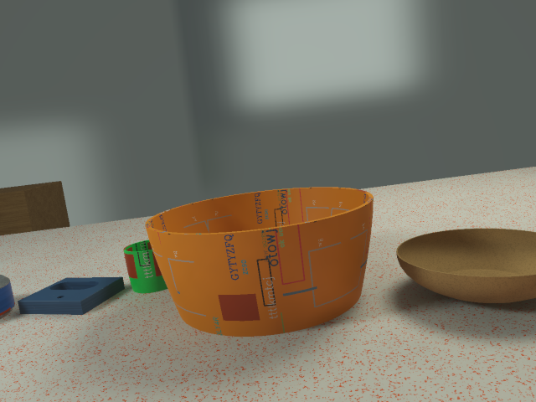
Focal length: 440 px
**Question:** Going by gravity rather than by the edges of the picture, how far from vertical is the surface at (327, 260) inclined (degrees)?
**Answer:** 11

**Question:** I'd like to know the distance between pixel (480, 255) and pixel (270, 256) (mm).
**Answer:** 228

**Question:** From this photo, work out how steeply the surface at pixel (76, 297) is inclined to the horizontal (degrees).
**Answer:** 2

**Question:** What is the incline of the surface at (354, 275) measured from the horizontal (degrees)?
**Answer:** 77

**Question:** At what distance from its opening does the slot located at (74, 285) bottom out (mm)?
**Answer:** 9

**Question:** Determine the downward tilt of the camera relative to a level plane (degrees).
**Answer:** 9

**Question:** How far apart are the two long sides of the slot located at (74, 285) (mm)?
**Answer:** 24

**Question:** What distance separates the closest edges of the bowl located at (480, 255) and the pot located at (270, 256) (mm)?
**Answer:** 23

